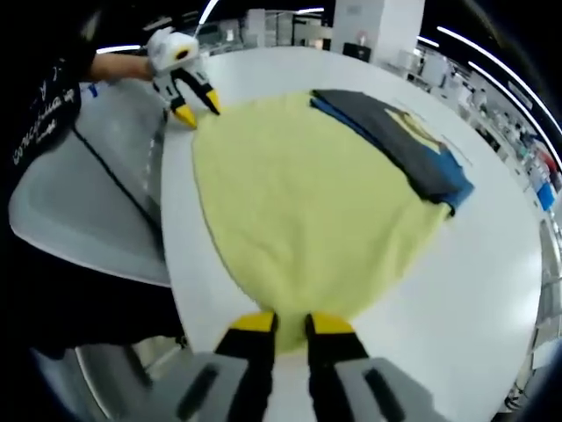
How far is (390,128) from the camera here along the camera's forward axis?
246 millimetres

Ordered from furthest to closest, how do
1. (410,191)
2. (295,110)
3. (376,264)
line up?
(295,110) > (410,191) > (376,264)

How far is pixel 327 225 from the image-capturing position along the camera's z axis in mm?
154

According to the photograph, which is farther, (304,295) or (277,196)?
(277,196)

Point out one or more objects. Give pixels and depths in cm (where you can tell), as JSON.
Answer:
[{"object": "yellow hem", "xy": [294, 303], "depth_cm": 12.2}, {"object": "chair", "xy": [83, 198]}]

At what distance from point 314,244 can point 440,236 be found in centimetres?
14.1

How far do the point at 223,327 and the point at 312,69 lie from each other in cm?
71.8

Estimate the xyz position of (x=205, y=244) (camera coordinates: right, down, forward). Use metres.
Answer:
(-0.070, 0.016, 0.144)

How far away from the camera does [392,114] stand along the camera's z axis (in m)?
0.29

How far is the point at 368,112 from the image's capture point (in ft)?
0.88

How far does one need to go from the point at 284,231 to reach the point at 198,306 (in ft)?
0.30

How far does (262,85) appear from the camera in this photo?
342mm

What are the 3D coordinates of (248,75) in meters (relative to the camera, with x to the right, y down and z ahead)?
(-0.120, -0.457, 0.412)

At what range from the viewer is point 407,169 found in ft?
0.64

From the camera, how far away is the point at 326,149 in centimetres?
20.5

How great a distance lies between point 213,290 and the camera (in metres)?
0.12

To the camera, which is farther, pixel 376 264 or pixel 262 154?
pixel 262 154

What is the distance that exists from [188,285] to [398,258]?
0.573 feet
